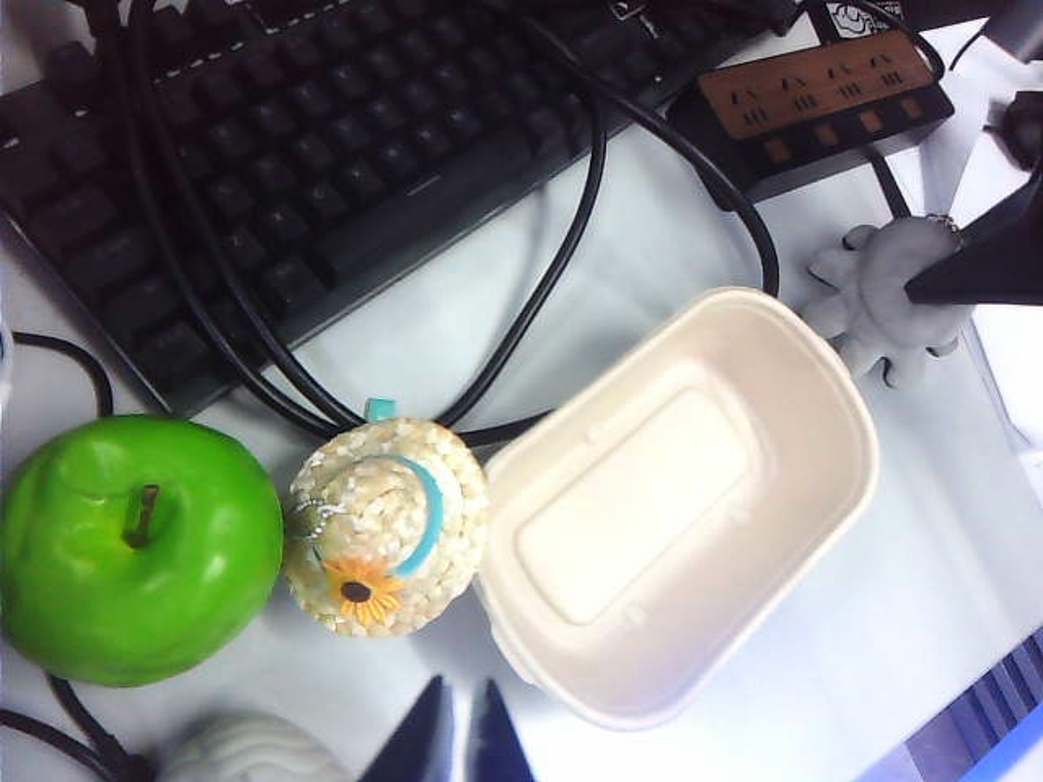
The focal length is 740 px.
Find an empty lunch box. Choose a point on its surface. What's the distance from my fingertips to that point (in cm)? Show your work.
Where the fingertips would meet: at (463, 689), depth ≈ 9.5 cm
Empty lunch box: at (815, 491), depth ≈ 36.2 cm
Forward = object depth - fingertip depth = 36.2 - 9.5 = 26.7 cm
Right of the fingertips ≈ 14.6 cm
Down from the fingertips ≈ 1.0 cm
Total distance = √(forward² + right² + down²) = √(26.7² + 14.6² + 1.0²) = 30.4 cm
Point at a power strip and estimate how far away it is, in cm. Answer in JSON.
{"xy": [815, 98], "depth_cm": 43.7}
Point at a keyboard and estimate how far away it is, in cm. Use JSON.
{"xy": [328, 147], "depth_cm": 30.0}
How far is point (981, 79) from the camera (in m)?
0.56
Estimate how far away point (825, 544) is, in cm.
32.6
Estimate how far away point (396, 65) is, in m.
0.32
